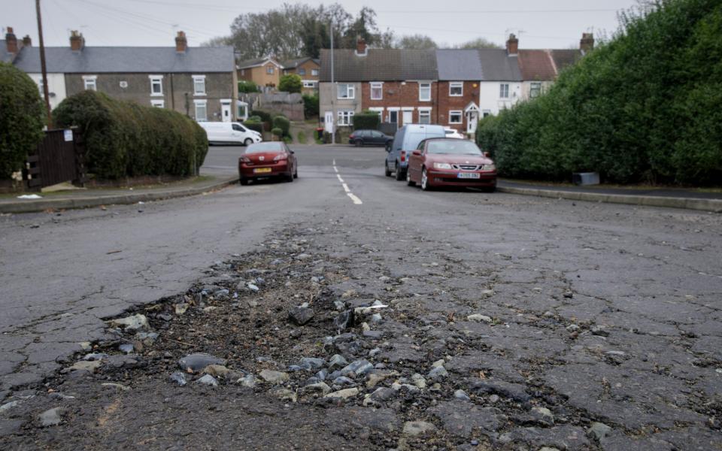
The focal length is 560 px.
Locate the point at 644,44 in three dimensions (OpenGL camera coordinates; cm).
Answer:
(712, 454, -1416)

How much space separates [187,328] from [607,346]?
2.79 m

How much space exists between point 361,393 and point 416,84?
63.3 m

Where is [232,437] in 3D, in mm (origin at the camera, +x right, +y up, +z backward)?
(-553, -911, -2420)

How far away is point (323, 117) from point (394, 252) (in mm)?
60554

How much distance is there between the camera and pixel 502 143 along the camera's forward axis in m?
20.6

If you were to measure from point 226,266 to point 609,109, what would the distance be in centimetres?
1261

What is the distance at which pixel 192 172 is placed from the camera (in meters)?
21.8

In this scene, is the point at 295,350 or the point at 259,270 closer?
the point at 295,350

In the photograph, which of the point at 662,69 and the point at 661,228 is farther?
the point at 662,69

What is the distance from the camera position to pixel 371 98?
64375 millimetres

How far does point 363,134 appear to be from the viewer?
5353 cm

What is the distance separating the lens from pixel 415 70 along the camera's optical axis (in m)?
63.7

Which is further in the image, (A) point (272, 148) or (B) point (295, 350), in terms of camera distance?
(A) point (272, 148)

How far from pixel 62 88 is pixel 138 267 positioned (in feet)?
207

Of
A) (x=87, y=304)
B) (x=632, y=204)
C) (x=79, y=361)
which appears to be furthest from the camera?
(x=632, y=204)

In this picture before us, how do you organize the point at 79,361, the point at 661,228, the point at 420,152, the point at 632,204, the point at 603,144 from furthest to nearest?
the point at 420,152 > the point at 603,144 > the point at 632,204 > the point at 661,228 > the point at 79,361

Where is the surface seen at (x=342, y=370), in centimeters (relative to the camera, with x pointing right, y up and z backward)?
(-10, -81, -314)

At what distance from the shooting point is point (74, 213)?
11742mm

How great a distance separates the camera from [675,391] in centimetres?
285

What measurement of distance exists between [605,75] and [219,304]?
46.1ft

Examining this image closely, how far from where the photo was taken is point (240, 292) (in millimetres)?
4895

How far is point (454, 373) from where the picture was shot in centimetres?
308
